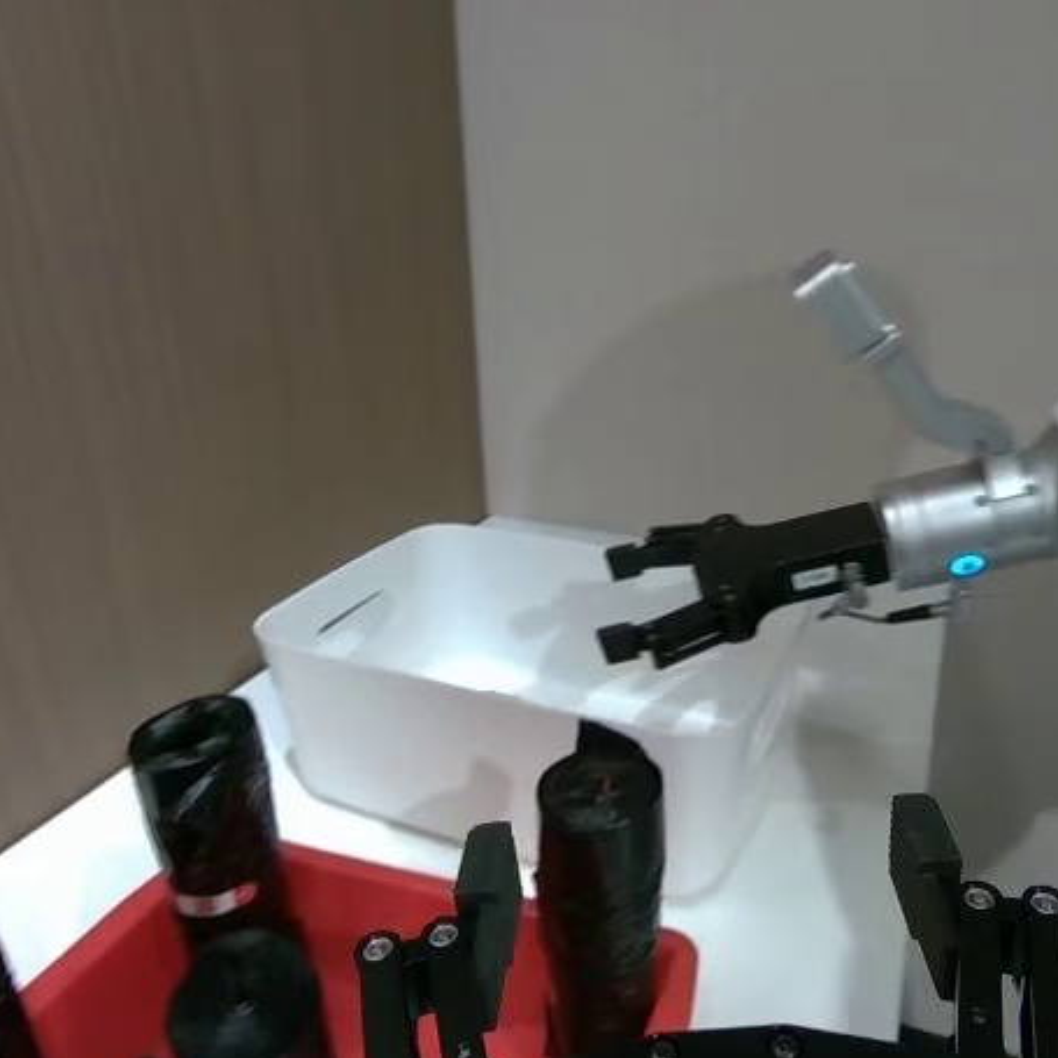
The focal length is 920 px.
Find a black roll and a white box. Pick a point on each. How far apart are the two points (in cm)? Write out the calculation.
Black roll: at (603, 794), depth ≈ 31.3 cm
White box: at (412, 626), depth ≈ 67.0 cm
Offset across the image ≈ 16.5 cm
Depth offset = 67.0 − 31.3 = 35.7 cm
Straight-line distance = √(offset across the image² + depth offset²) = √(16.5² + 35.7²) = 39.3 cm
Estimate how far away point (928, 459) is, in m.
0.837
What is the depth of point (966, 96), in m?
0.722
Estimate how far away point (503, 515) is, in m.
1.005
